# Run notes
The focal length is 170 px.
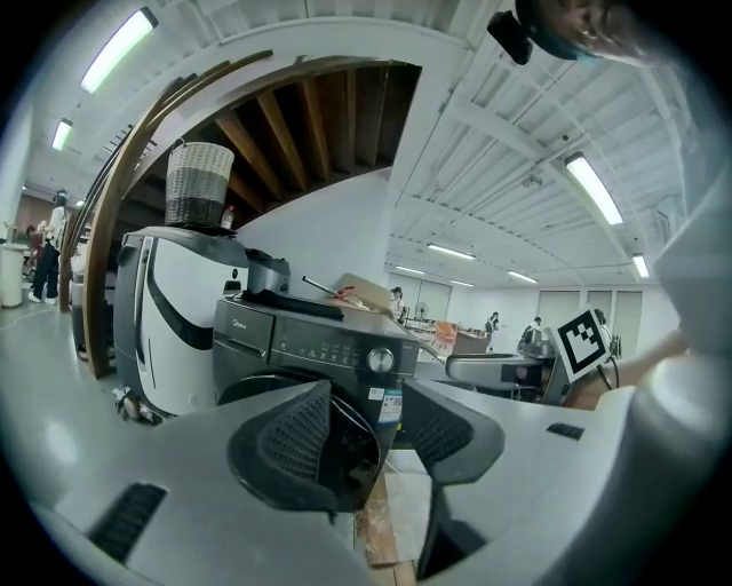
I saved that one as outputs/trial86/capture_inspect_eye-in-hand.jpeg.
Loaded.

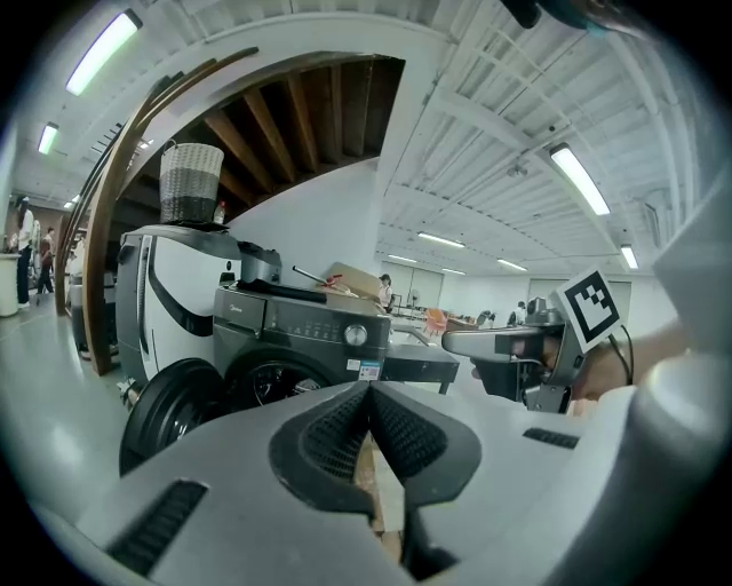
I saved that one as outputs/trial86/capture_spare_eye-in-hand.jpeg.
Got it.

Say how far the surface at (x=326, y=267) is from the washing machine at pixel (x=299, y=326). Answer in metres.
approx. 1.51 m

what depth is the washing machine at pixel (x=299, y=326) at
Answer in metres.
approx. 0.49 m

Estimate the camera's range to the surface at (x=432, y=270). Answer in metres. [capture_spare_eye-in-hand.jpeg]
approx. 6.60 m

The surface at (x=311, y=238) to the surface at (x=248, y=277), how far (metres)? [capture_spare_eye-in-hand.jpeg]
approx. 0.84 m

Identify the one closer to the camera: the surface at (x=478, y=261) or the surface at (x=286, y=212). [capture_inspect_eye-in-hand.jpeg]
the surface at (x=286, y=212)

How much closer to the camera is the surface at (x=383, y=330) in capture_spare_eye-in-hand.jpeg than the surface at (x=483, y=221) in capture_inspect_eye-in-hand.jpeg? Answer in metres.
2.04 m

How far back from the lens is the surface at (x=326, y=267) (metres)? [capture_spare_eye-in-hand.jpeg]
approx. 1.92 m

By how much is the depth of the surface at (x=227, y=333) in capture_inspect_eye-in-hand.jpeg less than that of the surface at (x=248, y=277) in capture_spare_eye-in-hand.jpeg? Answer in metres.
0.84 m

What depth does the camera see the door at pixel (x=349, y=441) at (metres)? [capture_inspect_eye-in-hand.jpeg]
approx. 0.37 m

